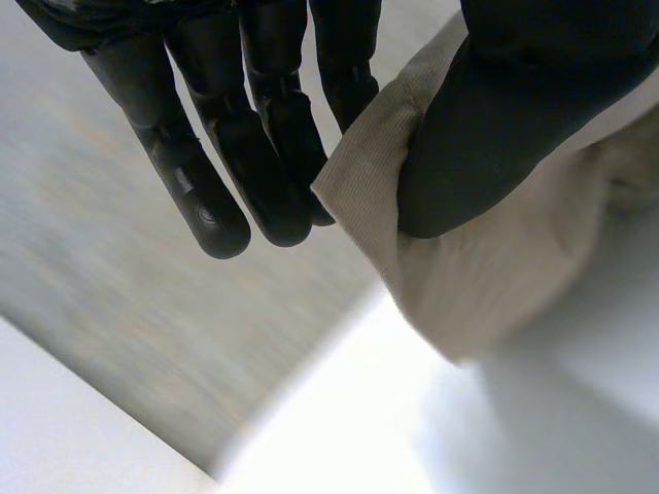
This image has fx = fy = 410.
1. Give me the range from the camera to pixel <348, 248>.
23.4 in
2. Estimate the distance from the camera to pixel <409, 50>.
23.0 in
3. Has pixel <103, 322> got more than 10 in of space between it and the camera?
yes
4. Let me check the distance from pixel <100, 306> to pixel <409, 50>.
22.3 in
5. depth of pixel <198, 330>
22.7 in
6. distance camera pixel <100, 306>
21.7 in
7. Let me know the depth of pixel <332, 363>.
21.9 in
8. Work out how far pixel <198, 330> is from pixel <332, 363>.
7.7 in
